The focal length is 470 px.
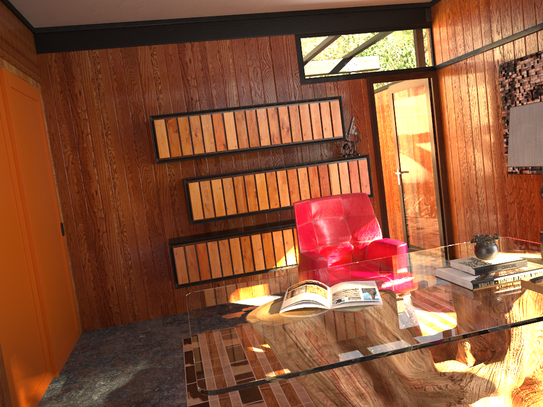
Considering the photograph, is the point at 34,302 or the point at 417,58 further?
the point at 417,58

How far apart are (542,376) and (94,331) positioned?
11.1 feet

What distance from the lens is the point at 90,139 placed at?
3999 millimetres

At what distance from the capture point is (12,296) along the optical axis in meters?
2.70

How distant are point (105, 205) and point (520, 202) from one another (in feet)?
11.3

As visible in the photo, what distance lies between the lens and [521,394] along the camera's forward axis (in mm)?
2129

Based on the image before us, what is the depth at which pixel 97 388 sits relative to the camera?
2925mm

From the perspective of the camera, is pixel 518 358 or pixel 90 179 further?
pixel 90 179

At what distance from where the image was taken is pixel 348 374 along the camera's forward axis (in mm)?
1914

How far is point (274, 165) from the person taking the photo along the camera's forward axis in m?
4.35

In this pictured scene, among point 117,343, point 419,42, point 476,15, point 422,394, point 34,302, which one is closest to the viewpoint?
point 422,394

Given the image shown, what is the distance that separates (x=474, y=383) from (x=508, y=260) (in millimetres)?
540

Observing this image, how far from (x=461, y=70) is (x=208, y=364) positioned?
375cm

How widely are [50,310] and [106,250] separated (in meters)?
0.92

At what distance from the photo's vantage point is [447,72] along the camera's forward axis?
4464mm

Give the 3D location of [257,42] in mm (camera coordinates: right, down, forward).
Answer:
(-122, -1457, 4243)

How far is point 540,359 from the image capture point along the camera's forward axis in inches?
81.4

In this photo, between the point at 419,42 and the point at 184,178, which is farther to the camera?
the point at 419,42

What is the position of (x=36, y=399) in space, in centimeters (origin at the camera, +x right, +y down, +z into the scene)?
(-140, 117, 281)

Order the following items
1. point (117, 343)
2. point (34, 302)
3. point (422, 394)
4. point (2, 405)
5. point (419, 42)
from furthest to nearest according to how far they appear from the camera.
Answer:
point (419, 42) > point (117, 343) > point (34, 302) > point (2, 405) > point (422, 394)

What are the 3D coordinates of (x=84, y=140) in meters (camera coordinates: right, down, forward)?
(-1.59, -0.53, 3.99)

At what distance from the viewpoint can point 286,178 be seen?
160 inches

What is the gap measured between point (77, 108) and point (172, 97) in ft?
2.61
